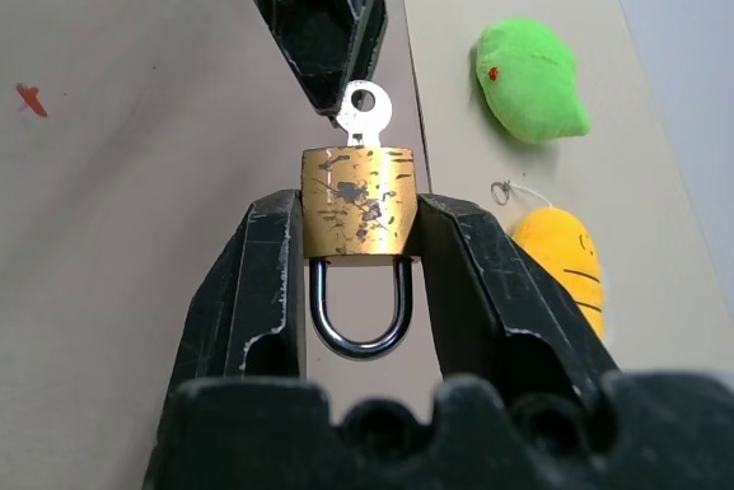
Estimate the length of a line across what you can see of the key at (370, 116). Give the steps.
Actual size ≈ 1.1 cm
Endpoints: (341, 107), (389, 123)
Size in the image = sqrt((389 - 341)^2 + (123 - 107)^2) = 51 px
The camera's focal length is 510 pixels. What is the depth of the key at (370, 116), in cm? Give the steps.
Depth = focal length * actual size / size in the image = 510 * 1.1 / 51 = 11.0 cm
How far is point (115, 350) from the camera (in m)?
0.180
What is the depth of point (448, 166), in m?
0.318
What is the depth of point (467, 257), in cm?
7.3
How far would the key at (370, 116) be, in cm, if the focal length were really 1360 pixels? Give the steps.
Depth = focal length * actual size / size in the image = 1360 * 1.1 / 51 = 29.3 cm
